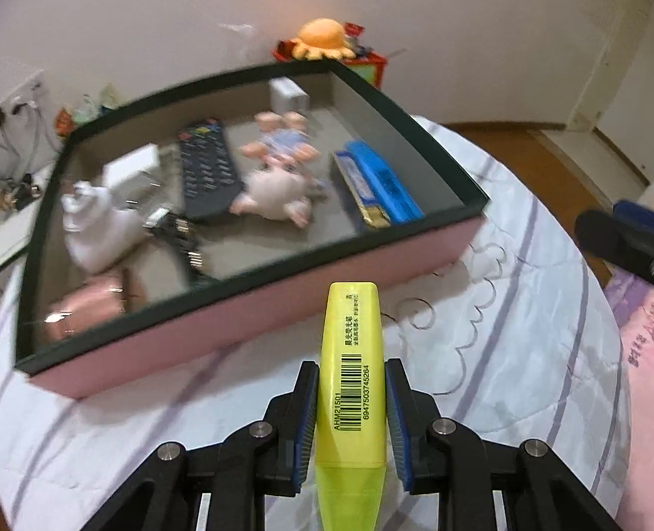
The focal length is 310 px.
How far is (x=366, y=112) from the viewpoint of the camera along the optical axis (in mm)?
246

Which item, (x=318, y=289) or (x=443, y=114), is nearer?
(x=318, y=289)

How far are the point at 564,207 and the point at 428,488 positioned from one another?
1891 mm

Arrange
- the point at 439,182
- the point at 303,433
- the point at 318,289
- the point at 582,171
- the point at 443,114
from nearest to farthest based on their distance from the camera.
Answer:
the point at 303,433 < the point at 318,289 < the point at 439,182 < the point at 443,114 < the point at 582,171

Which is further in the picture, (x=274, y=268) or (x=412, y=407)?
(x=274, y=268)

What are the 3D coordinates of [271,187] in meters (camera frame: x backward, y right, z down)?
(-0.181, -0.034, -0.047)

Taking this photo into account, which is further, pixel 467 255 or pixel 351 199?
pixel 351 199

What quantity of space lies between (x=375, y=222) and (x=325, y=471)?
14.2cm

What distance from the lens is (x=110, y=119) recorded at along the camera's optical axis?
21.6 centimetres

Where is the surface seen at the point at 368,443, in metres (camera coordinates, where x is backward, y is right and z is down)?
(-0.089, 0.013, 0.059)

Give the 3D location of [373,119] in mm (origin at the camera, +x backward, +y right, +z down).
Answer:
(-239, 38, -125)

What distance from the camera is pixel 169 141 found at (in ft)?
0.852

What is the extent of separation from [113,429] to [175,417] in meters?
0.045

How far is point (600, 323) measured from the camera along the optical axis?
172mm

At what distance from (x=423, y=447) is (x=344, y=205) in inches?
6.95

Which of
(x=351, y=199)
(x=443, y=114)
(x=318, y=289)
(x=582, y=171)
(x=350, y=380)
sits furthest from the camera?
(x=582, y=171)

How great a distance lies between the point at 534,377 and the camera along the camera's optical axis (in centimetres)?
15.1

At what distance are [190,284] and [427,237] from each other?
5.25 inches

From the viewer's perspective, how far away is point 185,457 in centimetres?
6.4

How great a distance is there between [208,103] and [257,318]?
0.231 meters

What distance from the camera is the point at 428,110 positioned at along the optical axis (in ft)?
4.656

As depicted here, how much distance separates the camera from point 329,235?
0.664 feet

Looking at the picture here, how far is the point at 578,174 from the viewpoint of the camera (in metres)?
1.611
